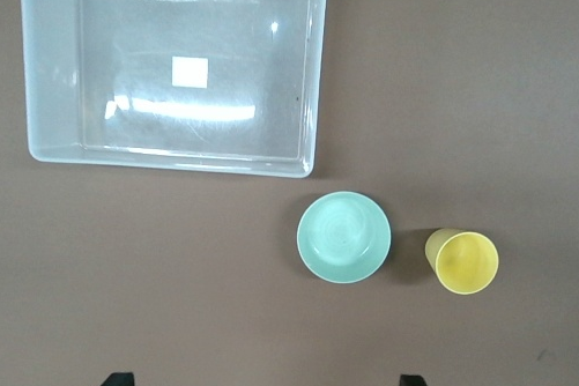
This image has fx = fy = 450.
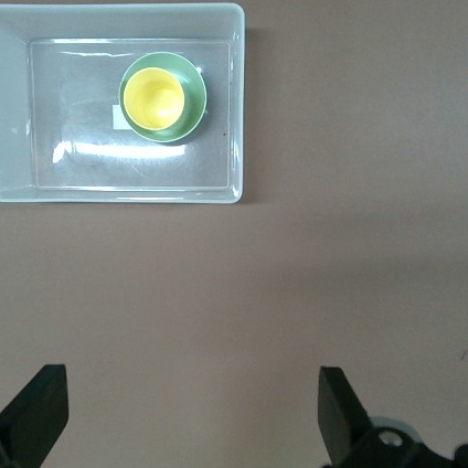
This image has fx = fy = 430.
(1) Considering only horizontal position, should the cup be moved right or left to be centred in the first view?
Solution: Left.
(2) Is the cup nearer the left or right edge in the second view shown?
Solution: Left.
